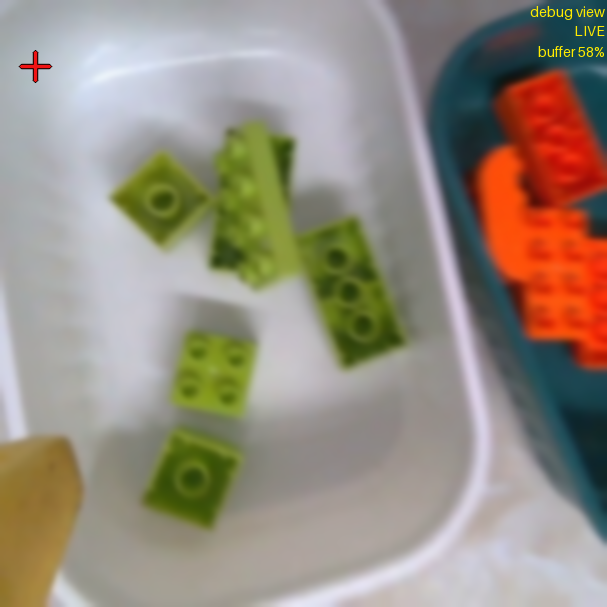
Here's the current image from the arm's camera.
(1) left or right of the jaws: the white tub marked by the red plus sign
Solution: Left
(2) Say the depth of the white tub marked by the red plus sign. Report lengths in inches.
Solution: 8.8 inches
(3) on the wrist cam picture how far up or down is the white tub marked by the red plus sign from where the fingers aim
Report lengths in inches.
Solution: 1.7 inches up
